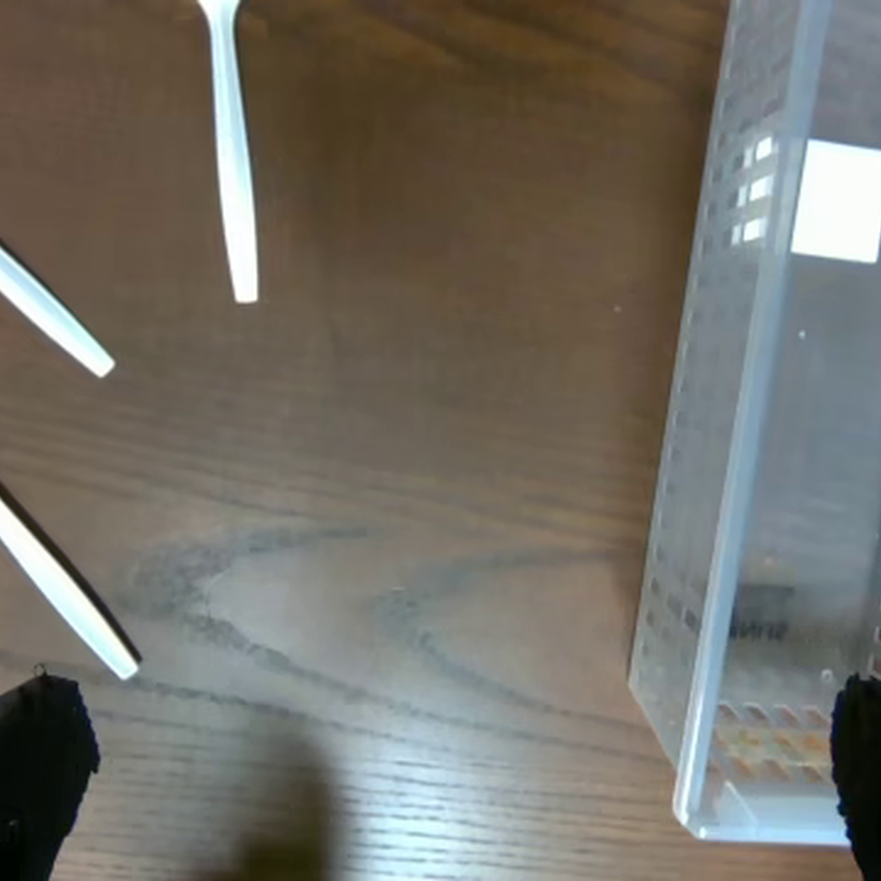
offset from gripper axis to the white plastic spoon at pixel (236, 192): left 0.080 m, up 0.025 m
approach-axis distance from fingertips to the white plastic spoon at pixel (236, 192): 0.237 m
